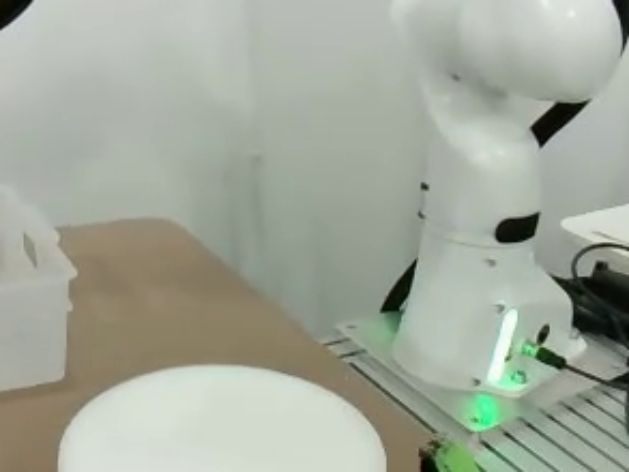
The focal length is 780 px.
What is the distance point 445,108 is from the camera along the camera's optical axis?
28.74 inches

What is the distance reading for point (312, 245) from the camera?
1767 millimetres

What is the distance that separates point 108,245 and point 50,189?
2.567ft

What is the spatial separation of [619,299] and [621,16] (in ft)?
1.446

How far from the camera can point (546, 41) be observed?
0.612 metres

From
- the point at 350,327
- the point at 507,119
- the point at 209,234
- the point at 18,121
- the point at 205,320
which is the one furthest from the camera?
the point at 209,234

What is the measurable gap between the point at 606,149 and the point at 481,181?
154.3cm

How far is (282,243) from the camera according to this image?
173.0 centimetres

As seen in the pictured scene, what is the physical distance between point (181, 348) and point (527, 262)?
1.281 feet

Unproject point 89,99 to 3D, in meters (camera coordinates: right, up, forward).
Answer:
(-0.414, 0.257, 1.388)

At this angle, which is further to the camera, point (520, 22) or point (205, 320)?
point (520, 22)

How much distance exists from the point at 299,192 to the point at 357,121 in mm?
207

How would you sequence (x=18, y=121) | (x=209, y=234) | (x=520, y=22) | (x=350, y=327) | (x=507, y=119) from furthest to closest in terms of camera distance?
(x=209, y=234), (x=18, y=121), (x=350, y=327), (x=507, y=119), (x=520, y=22)

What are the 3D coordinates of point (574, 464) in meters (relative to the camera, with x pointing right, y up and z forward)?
(0.240, -0.201, 0.658)

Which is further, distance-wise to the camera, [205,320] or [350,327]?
[350,327]

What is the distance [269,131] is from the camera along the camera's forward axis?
5.373 feet

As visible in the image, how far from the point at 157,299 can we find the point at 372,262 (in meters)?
1.289

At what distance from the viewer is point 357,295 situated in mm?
1841

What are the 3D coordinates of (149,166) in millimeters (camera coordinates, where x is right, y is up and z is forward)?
(-324, 139, 1507)

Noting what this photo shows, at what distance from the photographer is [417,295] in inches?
30.99

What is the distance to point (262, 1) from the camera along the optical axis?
5.106 feet

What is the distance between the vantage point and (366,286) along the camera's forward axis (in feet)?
6.066

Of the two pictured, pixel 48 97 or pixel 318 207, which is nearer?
pixel 48 97
